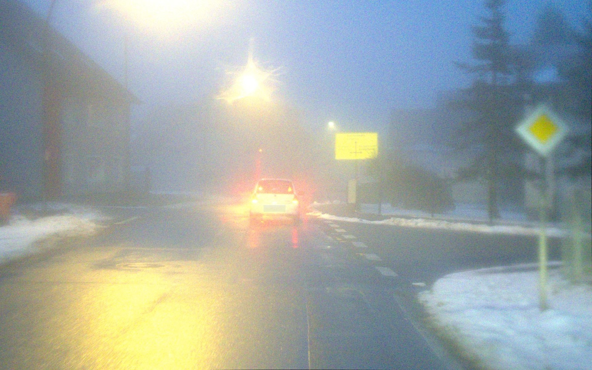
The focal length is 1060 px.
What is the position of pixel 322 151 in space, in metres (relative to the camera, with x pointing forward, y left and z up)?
(68.40, -1.85, 1.91)

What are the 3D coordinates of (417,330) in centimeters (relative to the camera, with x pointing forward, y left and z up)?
(1056, -124, -148)

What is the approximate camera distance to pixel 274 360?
8.54 m

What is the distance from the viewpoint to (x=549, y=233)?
31730 mm

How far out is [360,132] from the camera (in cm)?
6811

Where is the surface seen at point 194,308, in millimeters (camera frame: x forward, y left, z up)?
(11922, 1129, -1421)

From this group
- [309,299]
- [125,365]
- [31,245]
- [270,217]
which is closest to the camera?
[125,365]

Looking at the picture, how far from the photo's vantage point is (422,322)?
442 inches

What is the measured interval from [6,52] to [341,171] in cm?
2675

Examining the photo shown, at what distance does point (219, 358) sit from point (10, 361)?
169 cm

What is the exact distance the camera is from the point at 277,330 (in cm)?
1023

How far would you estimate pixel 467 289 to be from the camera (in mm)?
13961

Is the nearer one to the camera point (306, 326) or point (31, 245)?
point (306, 326)

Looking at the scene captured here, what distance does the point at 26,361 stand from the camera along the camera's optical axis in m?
8.49

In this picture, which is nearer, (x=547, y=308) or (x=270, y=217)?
(x=547, y=308)

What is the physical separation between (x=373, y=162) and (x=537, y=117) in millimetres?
57302

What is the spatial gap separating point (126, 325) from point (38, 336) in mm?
1003

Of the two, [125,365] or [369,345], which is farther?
[369,345]

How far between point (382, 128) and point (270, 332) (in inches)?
2283

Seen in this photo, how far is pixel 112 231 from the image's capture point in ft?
84.4

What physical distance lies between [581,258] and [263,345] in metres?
5.16

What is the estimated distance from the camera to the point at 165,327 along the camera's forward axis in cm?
1030

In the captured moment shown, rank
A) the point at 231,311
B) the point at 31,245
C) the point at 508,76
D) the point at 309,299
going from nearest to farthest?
the point at 508,76
the point at 231,311
the point at 309,299
the point at 31,245
